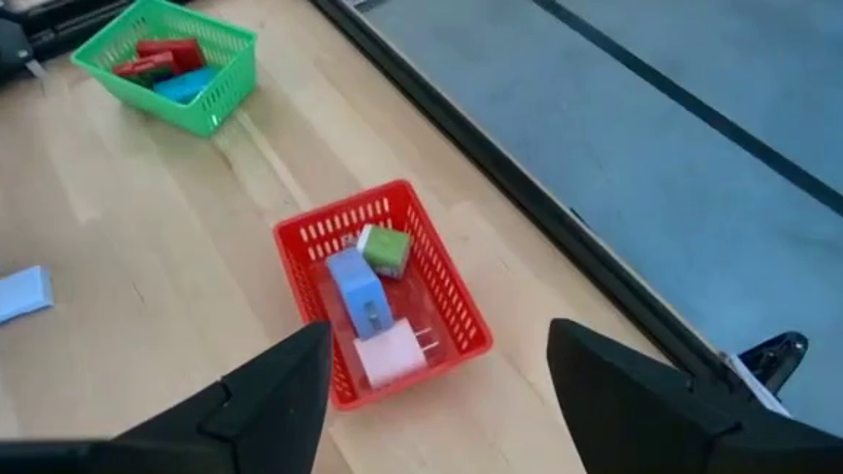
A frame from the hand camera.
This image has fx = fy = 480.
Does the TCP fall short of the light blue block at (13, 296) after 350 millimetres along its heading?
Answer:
no
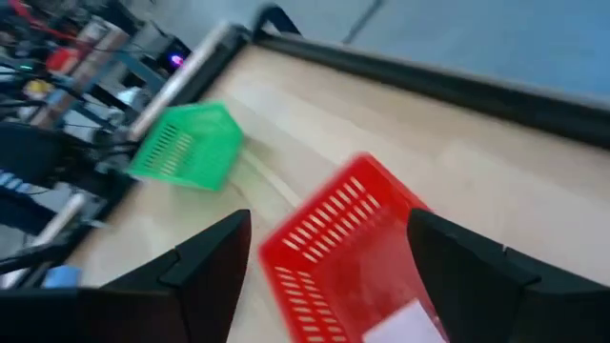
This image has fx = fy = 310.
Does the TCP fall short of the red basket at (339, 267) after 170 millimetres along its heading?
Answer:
no
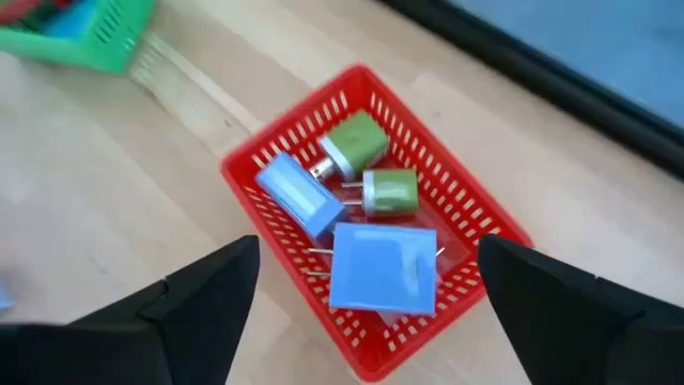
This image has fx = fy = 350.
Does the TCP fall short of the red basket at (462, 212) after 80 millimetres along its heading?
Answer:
yes
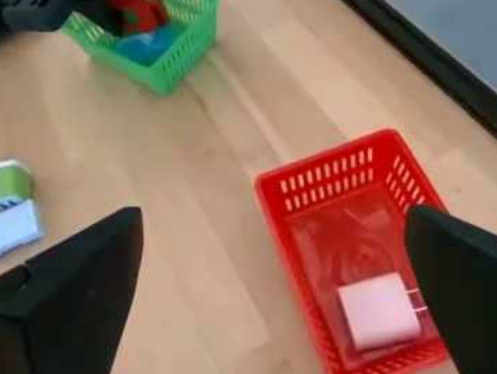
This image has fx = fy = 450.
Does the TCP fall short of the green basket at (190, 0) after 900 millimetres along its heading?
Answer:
no
